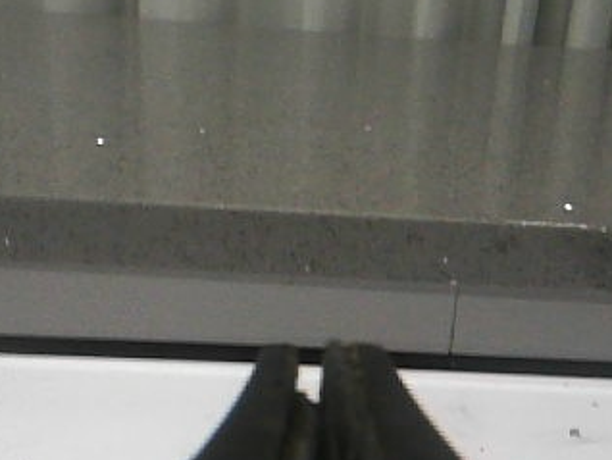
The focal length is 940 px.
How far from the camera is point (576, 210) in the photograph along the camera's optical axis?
55.3cm

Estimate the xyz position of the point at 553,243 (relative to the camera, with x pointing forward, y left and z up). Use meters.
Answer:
(0.528, -0.139, -0.008)

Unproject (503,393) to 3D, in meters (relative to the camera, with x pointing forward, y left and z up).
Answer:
(0.539, -0.112, -0.093)

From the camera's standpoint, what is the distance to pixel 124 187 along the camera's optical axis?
0.539m

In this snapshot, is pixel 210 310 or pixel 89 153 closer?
pixel 210 310

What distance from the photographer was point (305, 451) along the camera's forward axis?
0.326 feet

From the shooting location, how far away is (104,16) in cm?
109.2

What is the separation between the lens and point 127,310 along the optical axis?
55.0 centimetres

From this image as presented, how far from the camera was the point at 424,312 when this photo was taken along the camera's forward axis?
0.551m

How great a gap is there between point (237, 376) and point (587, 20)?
76.3 centimetres

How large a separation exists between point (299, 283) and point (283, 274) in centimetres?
1.1

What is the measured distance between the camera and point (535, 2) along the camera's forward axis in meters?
1.110

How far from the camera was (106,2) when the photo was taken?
1104 millimetres

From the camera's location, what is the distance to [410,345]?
0.563m

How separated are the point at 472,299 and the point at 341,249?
8.4 cm

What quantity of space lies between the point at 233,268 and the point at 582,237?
7.74 inches

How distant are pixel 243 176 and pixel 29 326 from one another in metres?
0.151

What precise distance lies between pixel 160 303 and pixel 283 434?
46.1 cm

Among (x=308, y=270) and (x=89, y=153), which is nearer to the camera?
(x=308, y=270)

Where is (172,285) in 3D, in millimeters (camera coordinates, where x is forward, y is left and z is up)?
(543, 76, -32)
